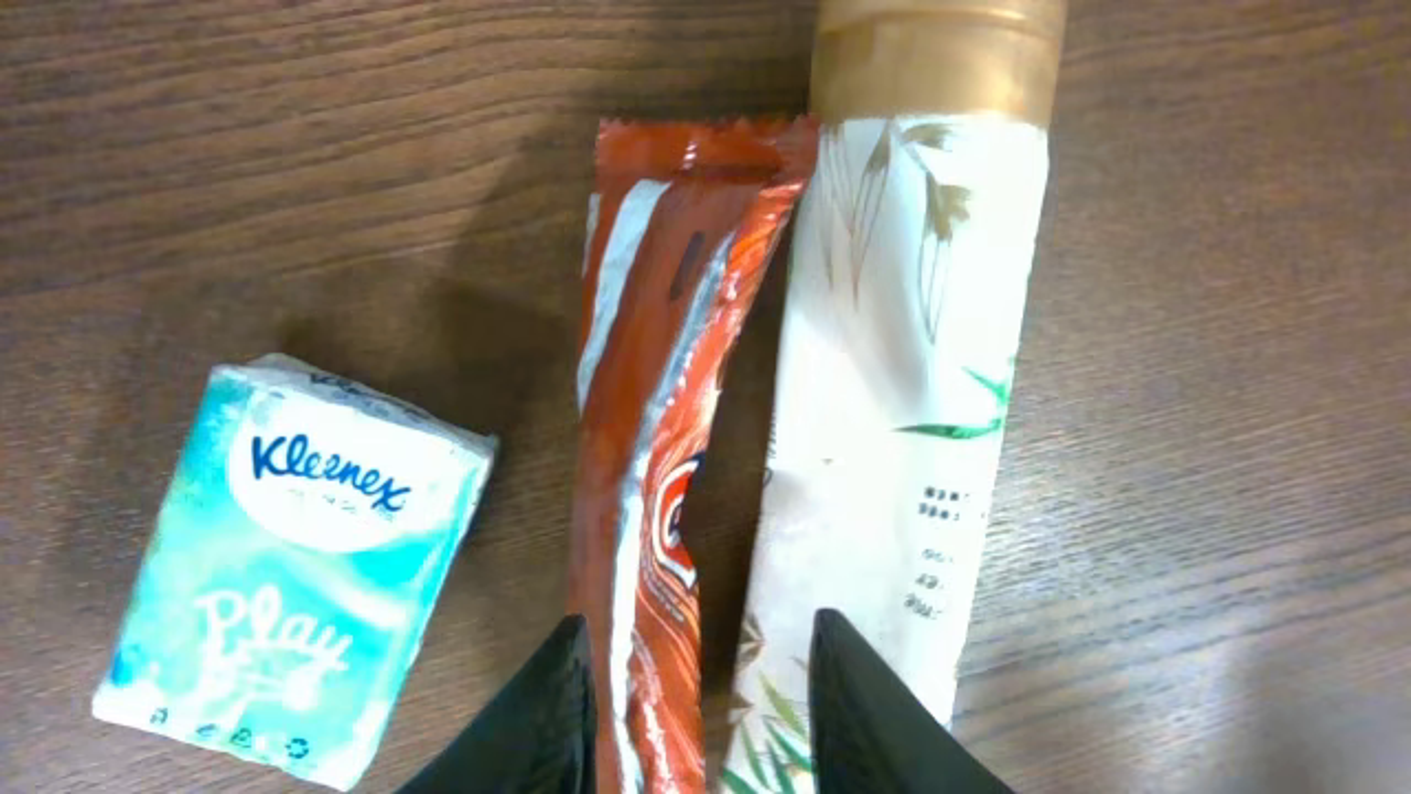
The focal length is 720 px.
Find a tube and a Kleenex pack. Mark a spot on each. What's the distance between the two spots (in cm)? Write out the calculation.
Tube: pixel (933, 67), depth ≈ 12.6 cm
Kleenex pack: pixel (320, 503), depth ≈ 13.7 cm
Difference across the image ≈ 13.9 cm
Depth difference = 13.7 - 12.6 = 1.1 cm
Straight-line distance = sqrt(difference across the image^2 + depth difference^2) = sqrt(13.9^2 + 1.1^2) = 13.9 cm
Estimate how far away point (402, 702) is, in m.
0.17
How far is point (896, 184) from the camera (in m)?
0.13
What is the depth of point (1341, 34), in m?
0.20
